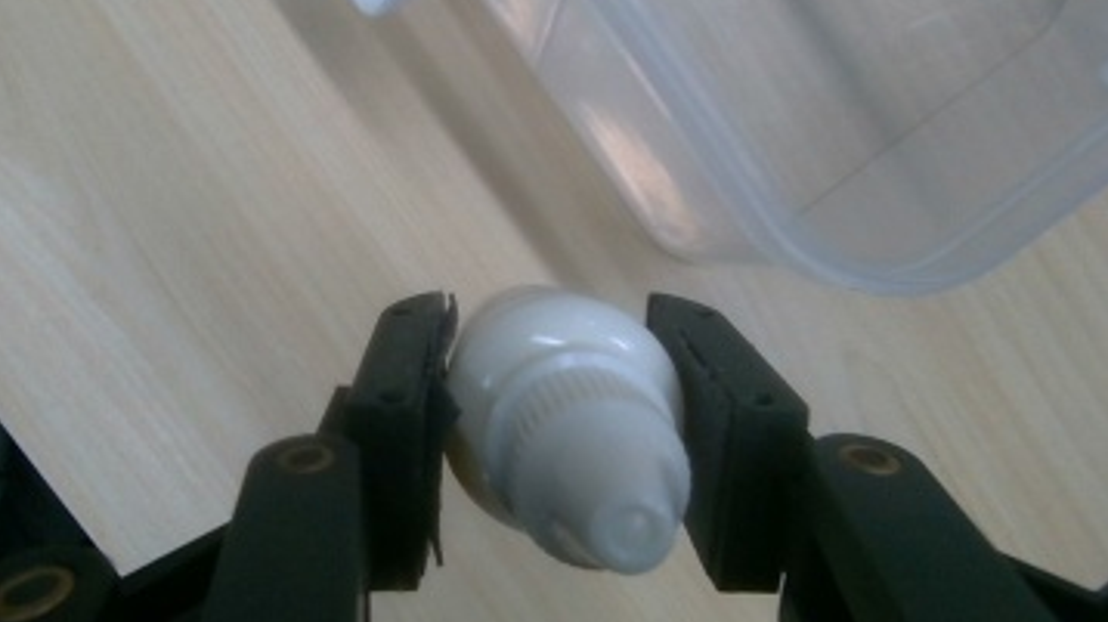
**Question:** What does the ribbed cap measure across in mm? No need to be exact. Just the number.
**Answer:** 20

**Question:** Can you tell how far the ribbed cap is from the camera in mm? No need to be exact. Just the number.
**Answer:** 75

